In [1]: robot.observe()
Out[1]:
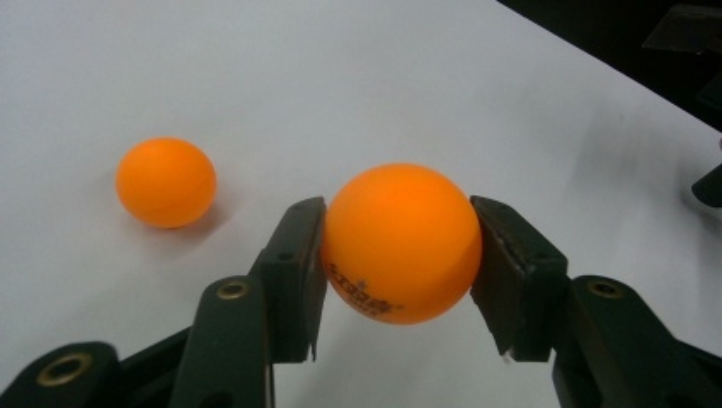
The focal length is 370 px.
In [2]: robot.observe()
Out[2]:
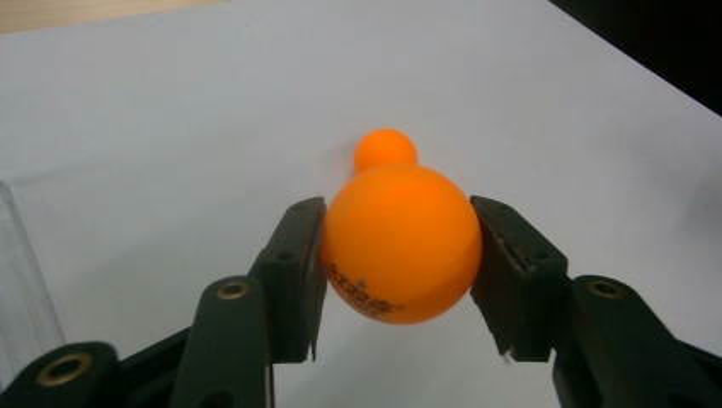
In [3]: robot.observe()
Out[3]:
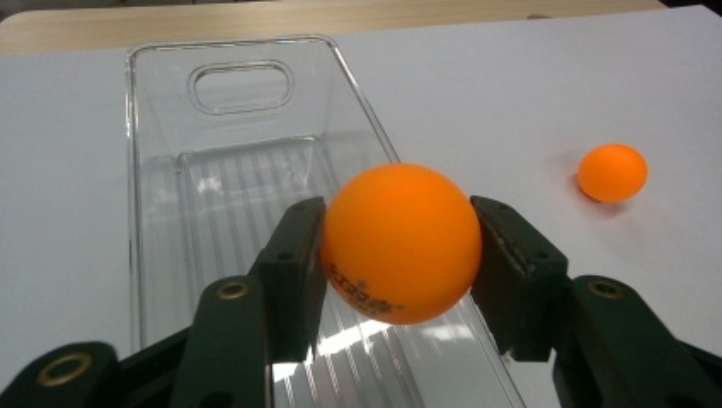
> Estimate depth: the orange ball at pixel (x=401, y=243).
6.7 cm
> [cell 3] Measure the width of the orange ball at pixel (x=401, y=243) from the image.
3.3 cm
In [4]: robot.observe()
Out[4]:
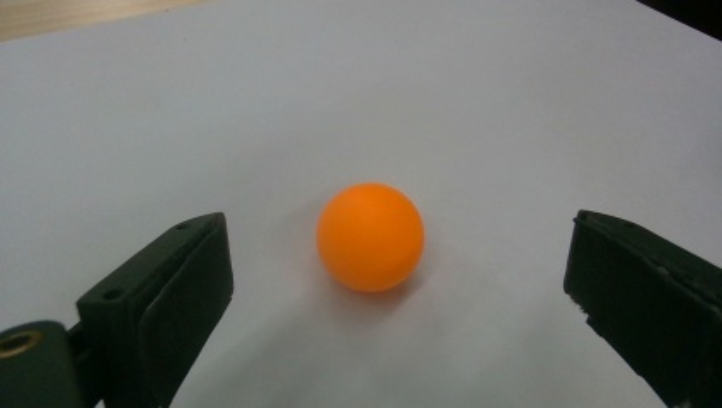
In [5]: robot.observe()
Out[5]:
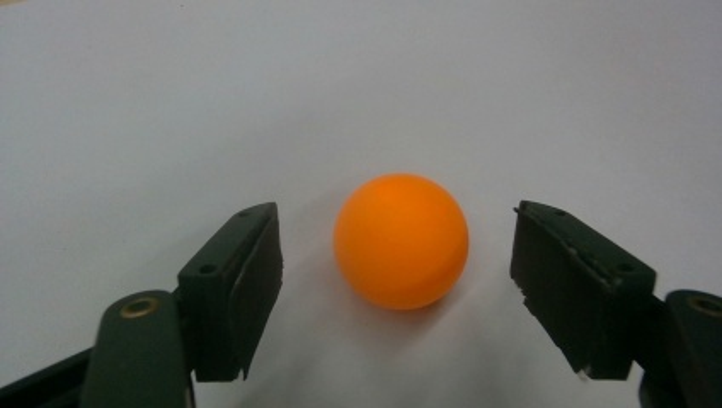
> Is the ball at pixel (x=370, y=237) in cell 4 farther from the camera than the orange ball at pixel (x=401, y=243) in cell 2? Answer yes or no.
Yes
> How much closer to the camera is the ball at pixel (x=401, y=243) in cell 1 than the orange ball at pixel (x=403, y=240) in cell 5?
2.9 cm
